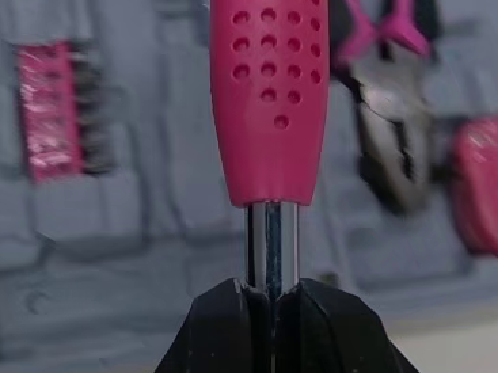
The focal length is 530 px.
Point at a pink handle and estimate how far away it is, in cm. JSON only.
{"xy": [270, 8], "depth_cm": 9.8}
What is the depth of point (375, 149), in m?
0.18
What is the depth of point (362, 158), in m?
0.19
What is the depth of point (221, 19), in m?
0.10
